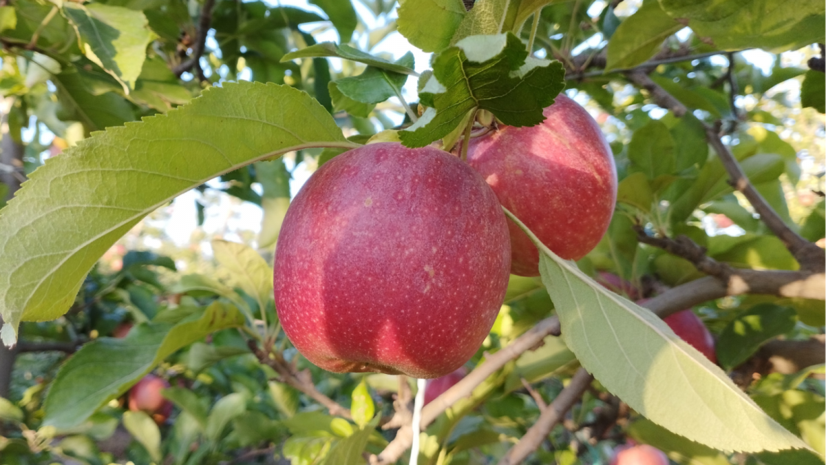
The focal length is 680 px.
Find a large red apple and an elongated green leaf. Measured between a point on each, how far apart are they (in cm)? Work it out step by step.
Large red apple: at (392, 263), depth ~ 21.1 cm
Elongated green leaf: at (655, 366), depth ~ 22.1 cm
Gap in the image plane ~ 9.2 cm
Depth gap = 22.1 - 21.1 = 1.0 cm
Distance = sqrt(gap in the image plane**2 + depth gap**2) = sqrt(9.2**2 + 1.0**2) = 9.3 cm
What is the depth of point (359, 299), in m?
0.21
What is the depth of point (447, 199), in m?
0.22
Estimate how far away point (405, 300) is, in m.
0.21
